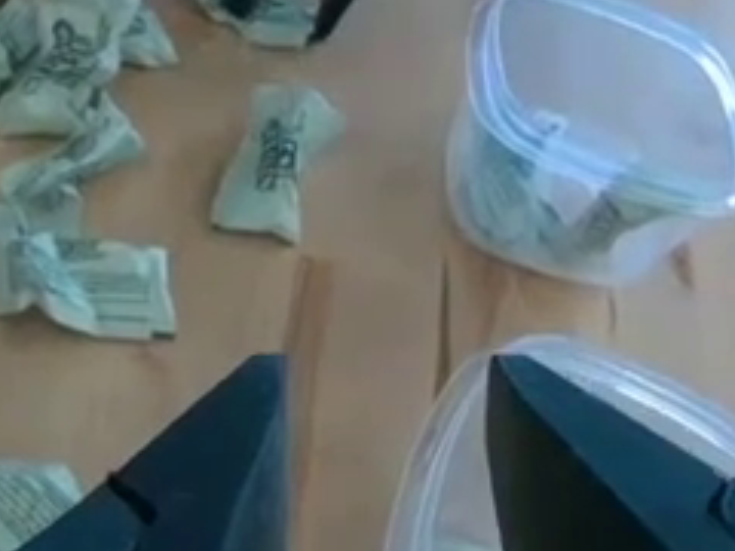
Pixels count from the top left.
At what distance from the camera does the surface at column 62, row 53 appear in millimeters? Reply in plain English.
In camera coordinates, the surface at column 62, row 53 has a depth of 282 millimetres.
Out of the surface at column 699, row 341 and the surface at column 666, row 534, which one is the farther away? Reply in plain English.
Of the two, the surface at column 699, row 341 and the surface at column 666, row 534, the farther is the surface at column 699, row 341.
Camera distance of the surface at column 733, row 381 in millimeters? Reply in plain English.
Looking through the camera, the surface at column 733, row 381 is about 313 millimetres away.
